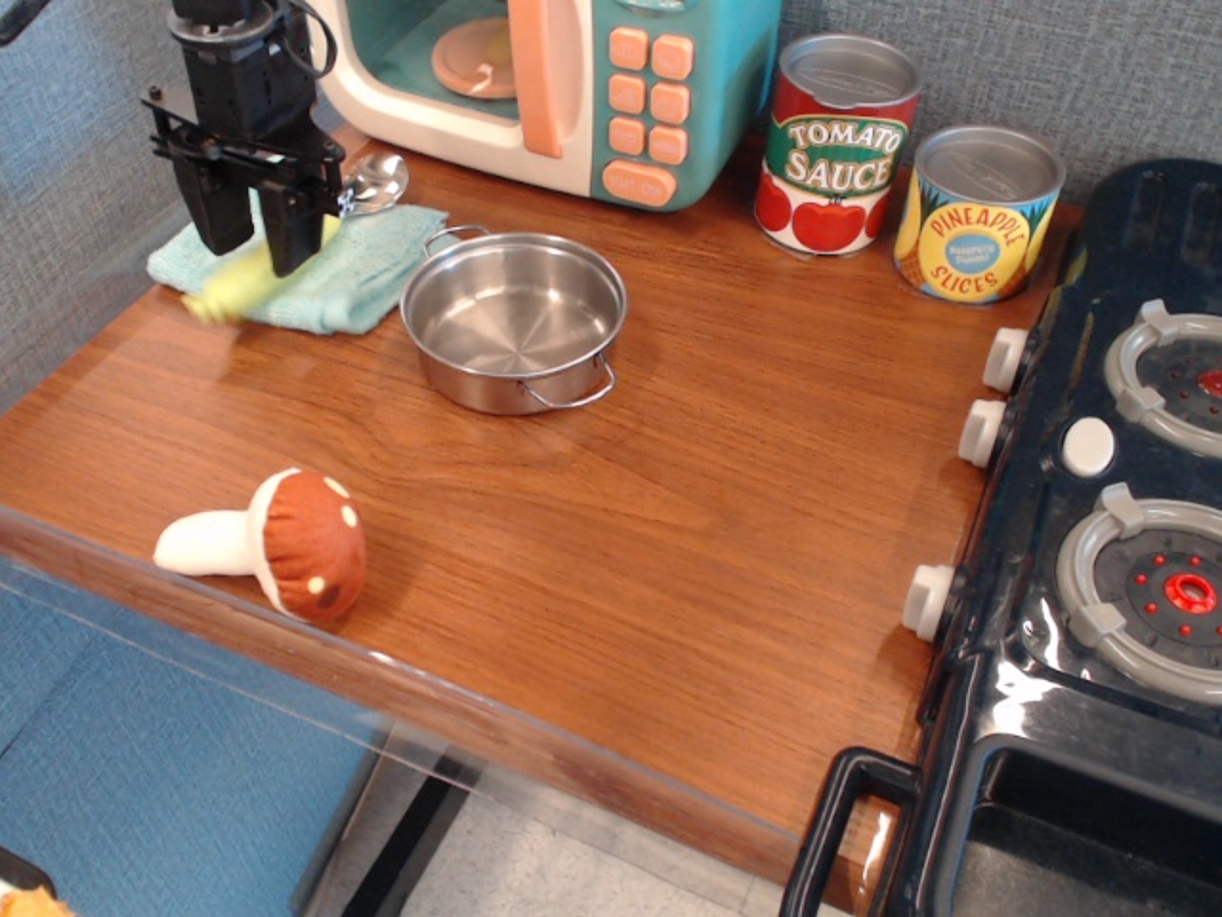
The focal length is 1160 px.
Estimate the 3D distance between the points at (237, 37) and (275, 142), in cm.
4.6
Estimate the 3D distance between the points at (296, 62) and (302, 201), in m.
0.06
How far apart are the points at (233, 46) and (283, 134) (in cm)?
4.5
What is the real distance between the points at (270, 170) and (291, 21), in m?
0.06
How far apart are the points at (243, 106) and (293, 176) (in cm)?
3.4
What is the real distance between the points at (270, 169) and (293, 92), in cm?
3.4
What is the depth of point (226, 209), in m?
0.53
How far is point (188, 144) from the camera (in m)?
0.51
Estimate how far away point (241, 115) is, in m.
0.47
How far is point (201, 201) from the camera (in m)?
0.52
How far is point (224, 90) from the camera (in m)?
0.47
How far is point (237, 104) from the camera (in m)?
0.47
